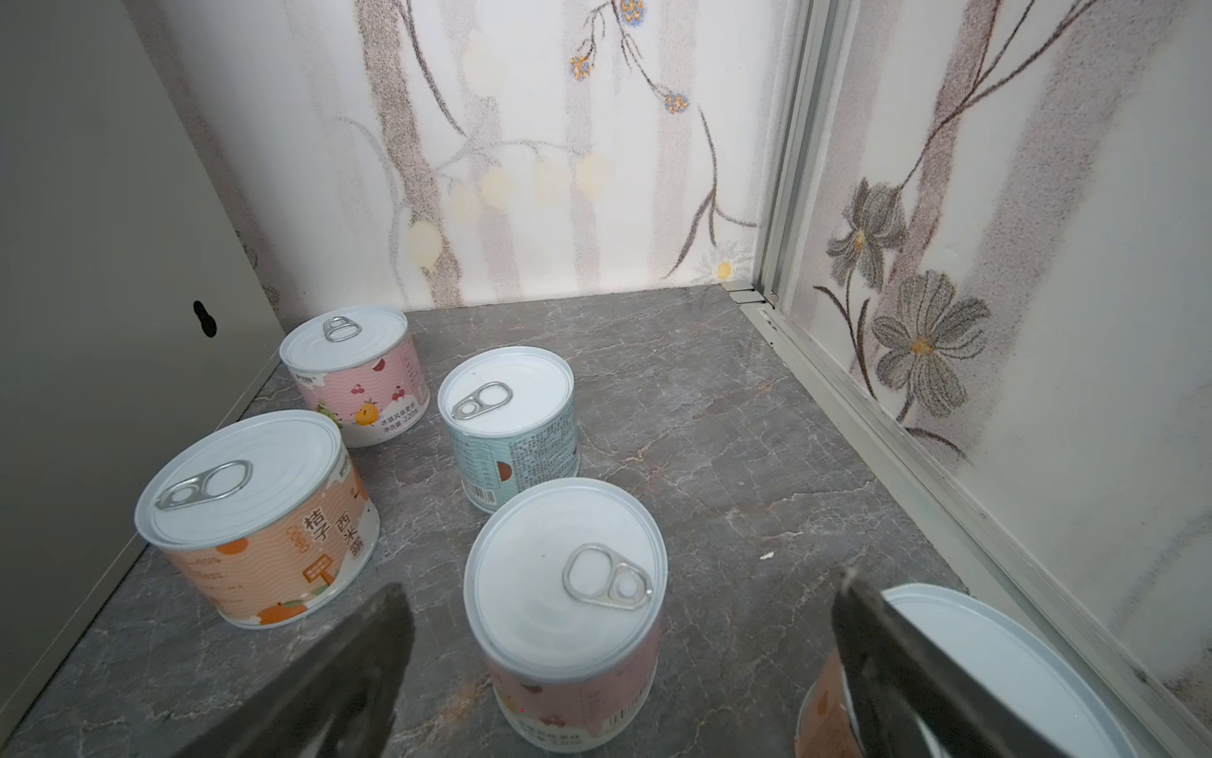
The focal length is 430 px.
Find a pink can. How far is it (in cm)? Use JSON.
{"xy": [351, 361], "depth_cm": 26.7}
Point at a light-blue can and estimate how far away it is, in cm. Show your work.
Position in the image: (507, 401)
Endpoints: (452, 443), (574, 406)
Span in pixels = √((574 - 452)² + (443 - 406)²) = 127 px
Actual span ≈ 6.7 cm
Distance from the camera = focal length · actual span / span in pixels = 430 · 6.7 / 127 = 22.7 cm
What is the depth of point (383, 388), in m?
0.280
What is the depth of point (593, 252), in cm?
49.5
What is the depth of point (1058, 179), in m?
0.242
